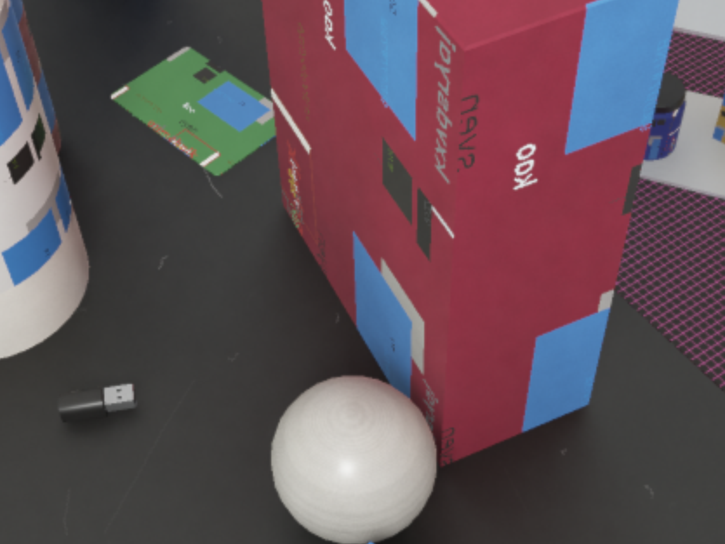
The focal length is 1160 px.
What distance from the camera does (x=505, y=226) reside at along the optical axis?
14.07 inches

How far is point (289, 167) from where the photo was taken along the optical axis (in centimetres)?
50.5

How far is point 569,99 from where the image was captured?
12.88 inches

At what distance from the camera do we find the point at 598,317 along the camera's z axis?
42.4 cm

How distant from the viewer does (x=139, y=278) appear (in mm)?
516

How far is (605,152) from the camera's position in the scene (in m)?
0.353
